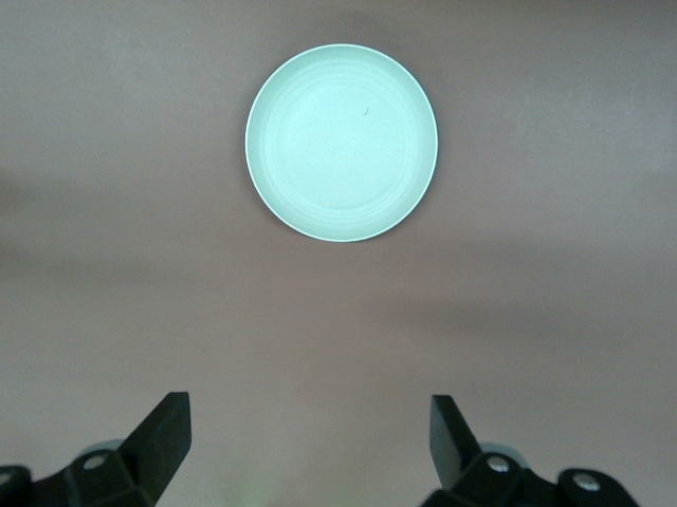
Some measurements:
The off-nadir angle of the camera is 15 deg.
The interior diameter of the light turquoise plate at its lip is 8.5 in.
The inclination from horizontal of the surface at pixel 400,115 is 9 deg.
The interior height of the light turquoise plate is 0.6 in.
